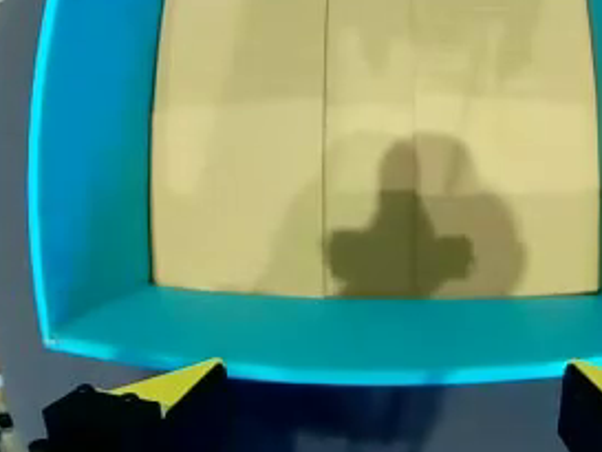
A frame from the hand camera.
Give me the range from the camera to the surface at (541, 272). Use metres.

0.31 m.

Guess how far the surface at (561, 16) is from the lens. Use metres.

0.29 m.

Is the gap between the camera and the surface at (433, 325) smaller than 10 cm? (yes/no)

No.

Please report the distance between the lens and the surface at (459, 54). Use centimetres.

31 cm.

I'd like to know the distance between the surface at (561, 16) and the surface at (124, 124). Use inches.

14 in.

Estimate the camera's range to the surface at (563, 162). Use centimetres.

30 cm.

